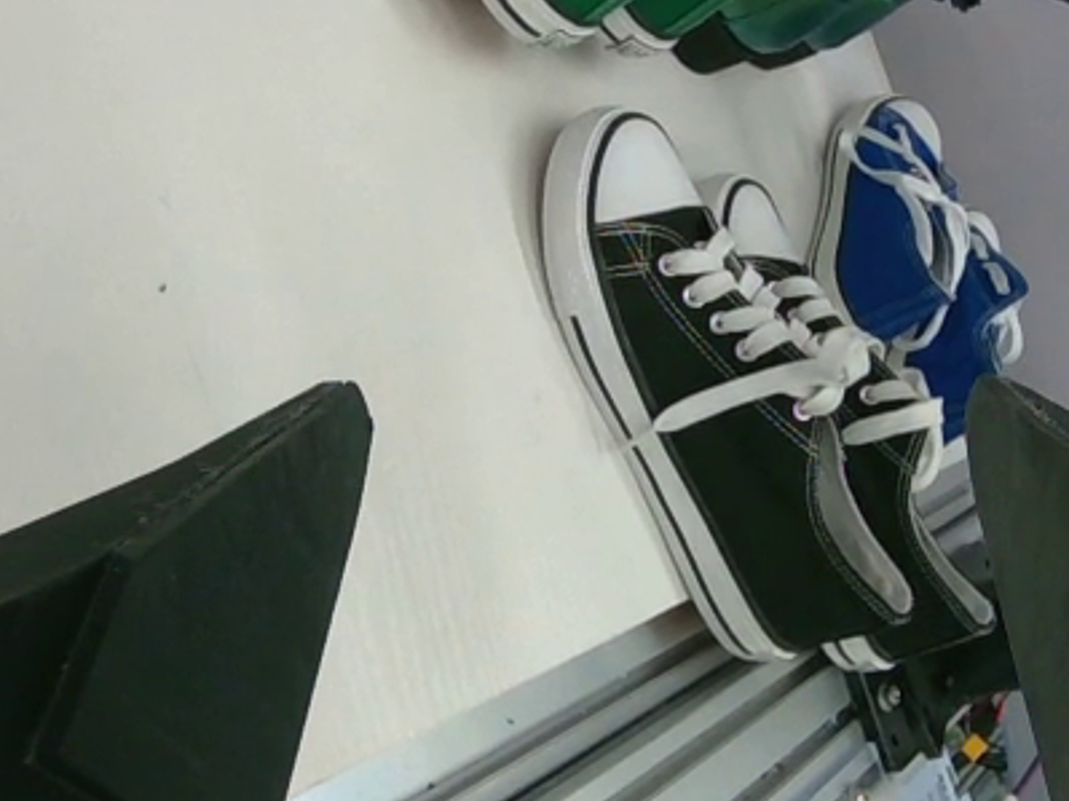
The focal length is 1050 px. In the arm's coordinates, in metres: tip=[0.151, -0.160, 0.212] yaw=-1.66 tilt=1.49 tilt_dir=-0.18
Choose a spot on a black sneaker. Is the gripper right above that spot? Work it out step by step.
Black sneaker: pixel (711, 389)
Spot straight below the gripper: (63, 636)
Gap right in the image ≈ 0.201 m
Gap up in the image ≈ 0.131 m
Image right, in the arm's axes = (cos(yaw), sin(yaw)) = (cos(-1.66), sin(-1.66)) = (-0.089, -0.996)
Image up, in the arm's axes = (-sin(yaw), cos(yaw)) = (0.996, -0.089)
Move = gap right × image right + gap up × image up = 0.201 × (-0.089, -0.996) + 0.131 × (0.996, -0.089) = (0.113, -0.212) m
Goal = tip + move = (0.151, -0.160) + (0.113, -0.212) = (0.264, -0.372) m
Distance to move = √(0.113² + (-0.212)²) = 0.240 m
Lined up (within 0.02 m)? 0.240 ≥ 0.02, so no
